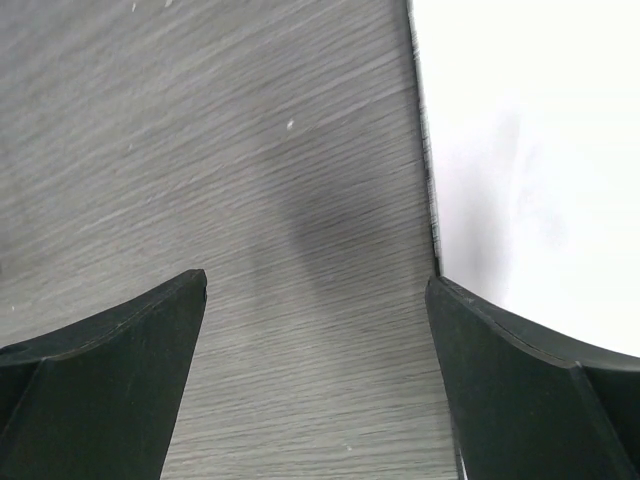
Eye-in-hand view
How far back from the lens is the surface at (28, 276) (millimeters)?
Relative to the camera, the surface at (28, 276) sits at a depth of 242 millimeters.

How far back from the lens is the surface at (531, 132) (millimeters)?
Relative to the camera, the surface at (531, 132) sits at a depth of 151 millimeters.

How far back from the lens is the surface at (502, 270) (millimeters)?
Relative to the camera, the surface at (502, 270) sits at a depth of 159 millimeters.

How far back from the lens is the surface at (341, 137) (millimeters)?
Relative to the camera, the surface at (341, 137) sits at a depth of 174 millimeters.

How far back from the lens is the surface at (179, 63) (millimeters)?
Relative to the camera, the surface at (179, 63) sits at a depth of 195 millimeters.

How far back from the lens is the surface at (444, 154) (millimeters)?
Relative to the camera, the surface at (444, 154) sits at a depth of 161 millimeters.

